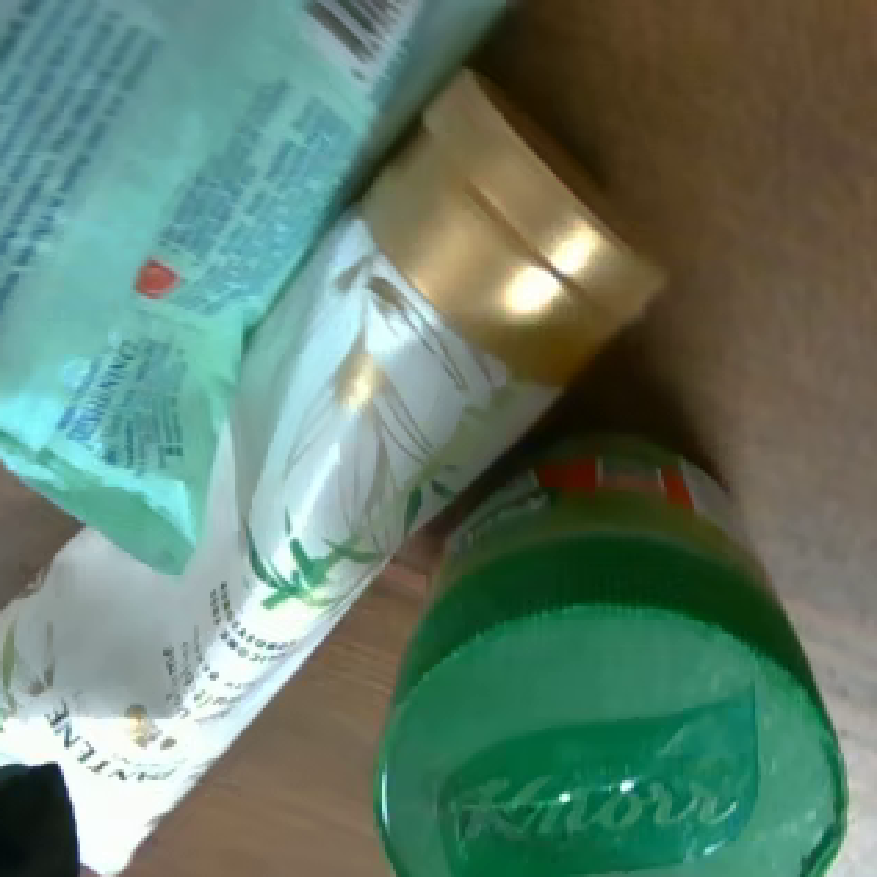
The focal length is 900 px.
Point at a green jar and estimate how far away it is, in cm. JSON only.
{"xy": [612, 770], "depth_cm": 12.3}
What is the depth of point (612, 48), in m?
0.168
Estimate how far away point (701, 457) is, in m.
0.192
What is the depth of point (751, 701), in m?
0.118
